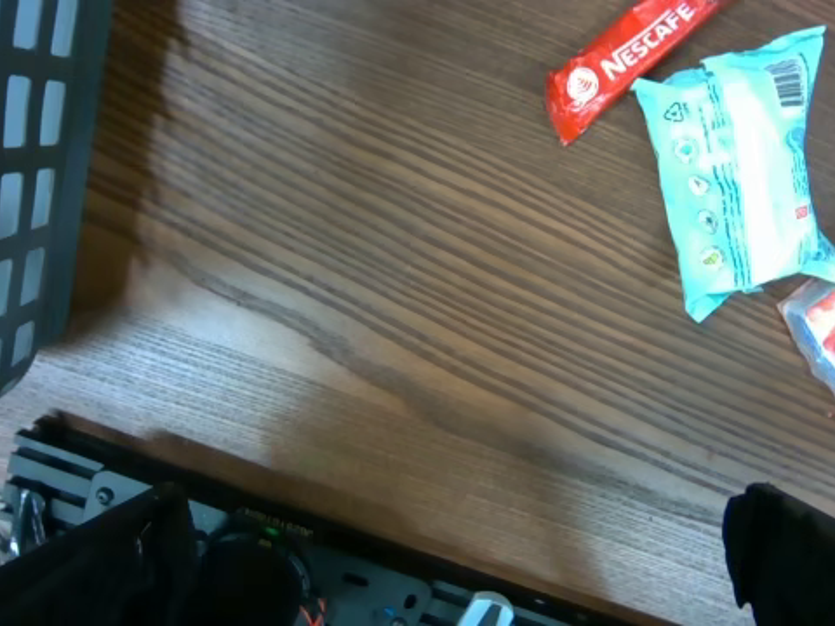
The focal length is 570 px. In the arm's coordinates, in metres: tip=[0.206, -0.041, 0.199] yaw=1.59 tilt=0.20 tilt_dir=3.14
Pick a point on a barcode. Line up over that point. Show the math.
Barcode: pixel (785, 70)
Going straight down, the gripper lands at: (465, 274)
Error right in the image ~ 0.139 m
Error up in the image ~ 0.099 m
Image right, in the arm's axes = (cos(yaw), sin(yaw)) = (cos(1.59), sin(1.59)) = (-0.019, 1.000)
Image up, in the arm's axes = (-sin(yaw), cos(yaw)) = (-1.000, -0.019)
Move = error right * image right + error up * image up = 0.139 * (-0.019, 1.000) + 0.099 * (-1.000, -0.019) = (-0.102, 0.137) m
Target = tip + move = (0.206, -0.041) + (-0.102, 0.137) = (0.104, 0.096) m
Length of the move = sqrt((-0.102)**2 + 0.137**2) = 0.171 m
Lined up before the move (within 0.02 m)? 0.171 >= 0.02, so no
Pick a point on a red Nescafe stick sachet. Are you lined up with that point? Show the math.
Red Nescafe stick sachet: pixel (576, 105)
Going straight down, the gripper lands at: (465, 274)
Error right in the image ~ 0.053 m
Error up in the image ~ 0.086 m
Image right, in the arm's axes = (cos(yaw), sin(yaw)) = (cos(1.59), sin(1.59)) = (-0.019, 1.000)
Image up, in the arm's axes = (-sin(yaw), cos(yaw)) = (-1.000, -0.019)
Move = error right * image right + error up * image up = 0.053 * (-0.019, 1.000) + 0.086 * (-1.000, -0.019) = (-0.087, 0.051) m
Target = tip + move = (0.206, -0.041) + (-0.087, 0.051) = (0.119, 0.010) m
Length of the move = sqrt((-0.087)**2 + 0.051**2) = 0.101 m
Lined up (within 0.02 m)? 0.101 >= 0.02, so no
